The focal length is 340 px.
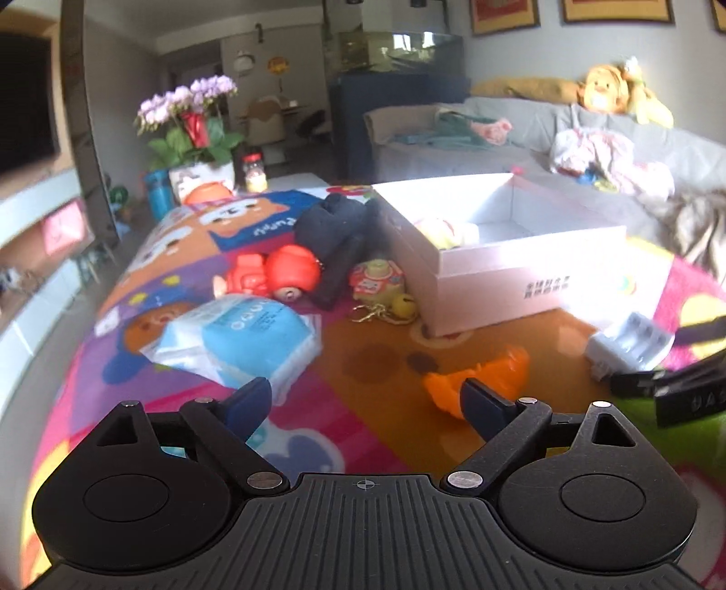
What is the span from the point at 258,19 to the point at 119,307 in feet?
17.550

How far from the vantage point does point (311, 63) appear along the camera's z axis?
4.138m

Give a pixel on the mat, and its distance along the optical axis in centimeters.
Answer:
(377, 363), 22.4 centimeters

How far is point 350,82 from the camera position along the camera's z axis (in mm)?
1818

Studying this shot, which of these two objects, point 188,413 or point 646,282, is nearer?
point 188,413

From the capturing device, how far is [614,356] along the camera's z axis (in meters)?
0.179

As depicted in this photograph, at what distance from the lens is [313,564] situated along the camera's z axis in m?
0.039

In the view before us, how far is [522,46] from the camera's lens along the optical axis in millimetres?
1431

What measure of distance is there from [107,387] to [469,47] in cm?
266.8

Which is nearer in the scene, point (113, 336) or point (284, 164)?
point (113, 336)

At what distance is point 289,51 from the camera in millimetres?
4005

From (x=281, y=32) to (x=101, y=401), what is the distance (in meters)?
5.566

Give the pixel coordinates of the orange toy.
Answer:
(481,379)

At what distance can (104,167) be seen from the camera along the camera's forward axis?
202.5cm

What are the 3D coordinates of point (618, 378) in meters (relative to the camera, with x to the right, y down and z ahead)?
(0.160, 0.049, 0.165)

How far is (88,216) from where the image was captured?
170.4 cm

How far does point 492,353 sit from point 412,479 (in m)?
0.178

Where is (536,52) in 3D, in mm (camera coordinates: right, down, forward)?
(979, -1405, 1358)

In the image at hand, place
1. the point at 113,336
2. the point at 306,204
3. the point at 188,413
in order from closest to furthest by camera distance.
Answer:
the point at 188,413
the point at 113,336
the point at 306,204
